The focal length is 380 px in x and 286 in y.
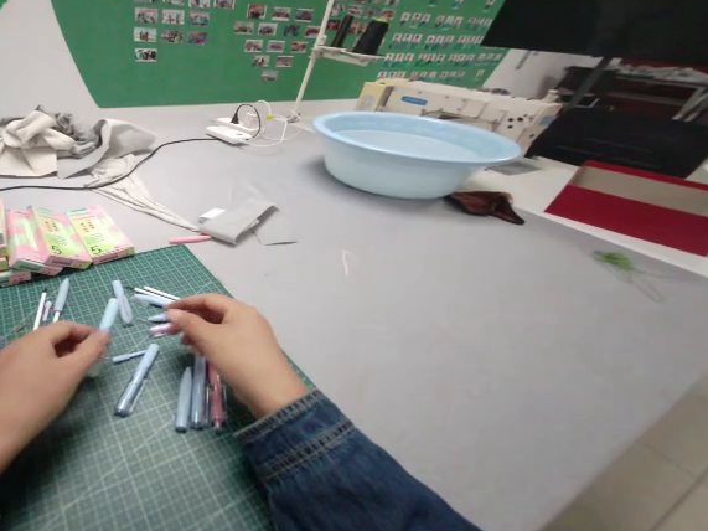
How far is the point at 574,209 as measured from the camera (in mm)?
1001

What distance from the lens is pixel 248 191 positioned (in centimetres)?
77.0

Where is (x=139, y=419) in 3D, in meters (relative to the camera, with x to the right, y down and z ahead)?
(-0.185, 0.184, 0.330)

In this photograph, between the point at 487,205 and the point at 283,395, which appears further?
the point at 487,205

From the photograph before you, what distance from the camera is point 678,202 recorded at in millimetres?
1197

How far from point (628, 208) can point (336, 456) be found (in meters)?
0.921

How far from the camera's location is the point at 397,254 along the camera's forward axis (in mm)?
703

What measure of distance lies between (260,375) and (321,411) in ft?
0.157

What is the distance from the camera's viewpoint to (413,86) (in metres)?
1.341

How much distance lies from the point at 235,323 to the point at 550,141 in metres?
2.646

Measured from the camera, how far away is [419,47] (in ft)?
15.323

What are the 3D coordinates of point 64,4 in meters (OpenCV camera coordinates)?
(-1.752, -2.224, 1.700)

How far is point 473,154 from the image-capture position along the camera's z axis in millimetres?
951

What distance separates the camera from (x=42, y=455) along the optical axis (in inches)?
10.81

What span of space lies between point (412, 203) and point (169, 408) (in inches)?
27.62

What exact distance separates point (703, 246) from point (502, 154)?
387 mm

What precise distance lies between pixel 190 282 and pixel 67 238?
198 mm

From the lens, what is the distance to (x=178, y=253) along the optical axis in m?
0.537

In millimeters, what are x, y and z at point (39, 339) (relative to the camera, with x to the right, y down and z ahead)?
(-241, 86, 256)
